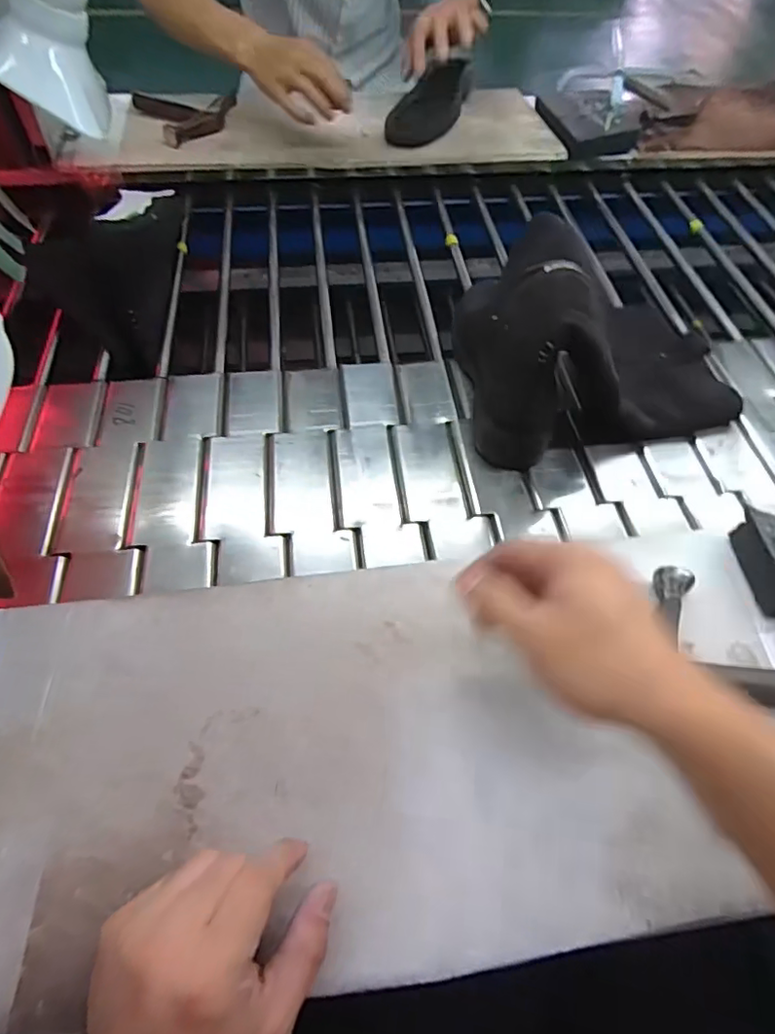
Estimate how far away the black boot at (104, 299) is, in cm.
66.3
